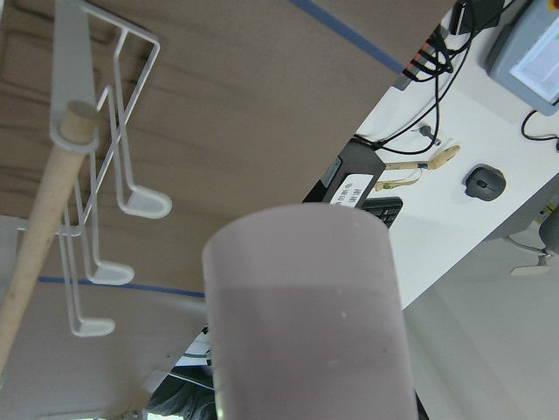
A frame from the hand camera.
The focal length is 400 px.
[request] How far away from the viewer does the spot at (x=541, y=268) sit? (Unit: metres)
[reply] about 1.741 metres
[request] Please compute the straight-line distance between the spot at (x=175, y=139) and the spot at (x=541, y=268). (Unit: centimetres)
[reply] about 185.1 centimetres
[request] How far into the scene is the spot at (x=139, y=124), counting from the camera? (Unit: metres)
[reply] about 0.374 metres
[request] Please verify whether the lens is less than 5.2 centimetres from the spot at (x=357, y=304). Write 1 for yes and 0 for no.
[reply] 0
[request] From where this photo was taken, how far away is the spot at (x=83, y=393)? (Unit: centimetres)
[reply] about 68.1 centimetres
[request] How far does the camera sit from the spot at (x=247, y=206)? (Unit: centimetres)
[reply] about 49.9 centimetres
